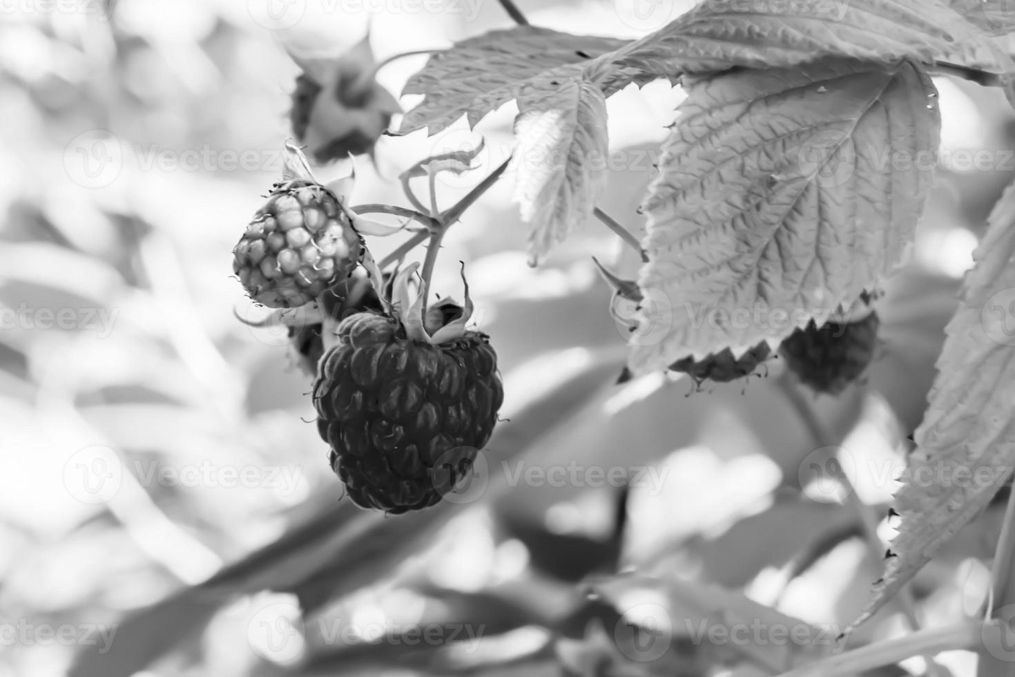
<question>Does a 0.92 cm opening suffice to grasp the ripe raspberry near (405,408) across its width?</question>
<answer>no</answer>
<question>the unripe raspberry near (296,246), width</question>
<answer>1.3 cm</answer>
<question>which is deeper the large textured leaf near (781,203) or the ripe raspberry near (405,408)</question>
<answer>the ripe raspberry</answer>
